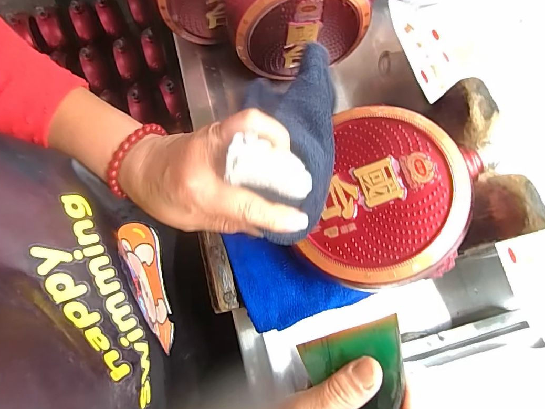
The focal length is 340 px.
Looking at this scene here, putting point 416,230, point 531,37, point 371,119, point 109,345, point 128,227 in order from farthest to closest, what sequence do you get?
1. point 531,37
2. point 128,227
3. point 371,119
4. point 416,230
5. point 109,345

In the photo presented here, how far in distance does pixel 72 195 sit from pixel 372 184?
0.210 metres

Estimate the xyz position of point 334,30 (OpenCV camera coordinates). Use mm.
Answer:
(60, -168, 337)

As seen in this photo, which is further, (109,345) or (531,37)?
(531,37)

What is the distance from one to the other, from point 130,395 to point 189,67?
1.167 feet

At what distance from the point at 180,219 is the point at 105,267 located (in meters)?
0.060

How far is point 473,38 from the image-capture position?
39.1 centimetres

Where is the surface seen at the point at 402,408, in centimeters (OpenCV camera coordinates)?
(7.8, 12.3, 20.5)

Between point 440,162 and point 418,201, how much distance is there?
3.1 cm

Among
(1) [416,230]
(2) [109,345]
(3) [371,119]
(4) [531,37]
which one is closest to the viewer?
(2) [109,345]

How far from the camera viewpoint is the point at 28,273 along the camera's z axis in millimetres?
190

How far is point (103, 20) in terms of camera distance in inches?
39.60

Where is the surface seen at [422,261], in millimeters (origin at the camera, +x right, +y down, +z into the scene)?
(101, 38, 231)

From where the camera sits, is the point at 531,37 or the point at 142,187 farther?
the point at 531,37

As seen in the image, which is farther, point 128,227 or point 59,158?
point 128,227

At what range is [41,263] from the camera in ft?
0.652

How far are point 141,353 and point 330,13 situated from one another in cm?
31.8

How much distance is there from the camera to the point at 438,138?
0.801ft

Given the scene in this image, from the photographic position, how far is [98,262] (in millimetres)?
230

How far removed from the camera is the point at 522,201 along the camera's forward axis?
0.234m

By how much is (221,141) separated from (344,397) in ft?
0.586

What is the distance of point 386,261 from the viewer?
0.237 m

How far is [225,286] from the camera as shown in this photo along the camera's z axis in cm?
29.7
